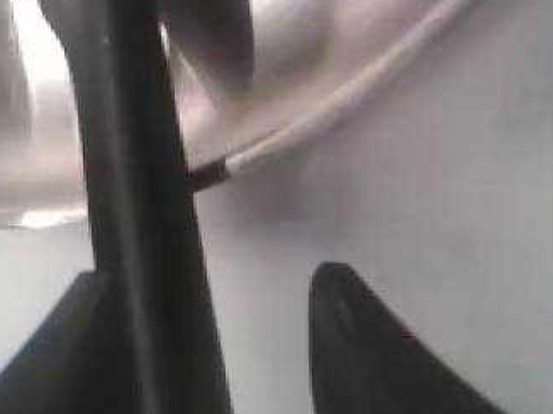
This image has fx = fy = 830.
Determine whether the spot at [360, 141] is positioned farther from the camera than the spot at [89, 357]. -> yep
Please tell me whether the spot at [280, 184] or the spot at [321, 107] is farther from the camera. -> I'd go with the spot at [280, 184].
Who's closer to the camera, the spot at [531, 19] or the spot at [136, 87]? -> That would be the spot at [136, 87].
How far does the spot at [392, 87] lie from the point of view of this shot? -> The depth is 14.7cm.
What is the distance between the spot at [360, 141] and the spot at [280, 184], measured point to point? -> Roughly 1.8cm in a straight line.
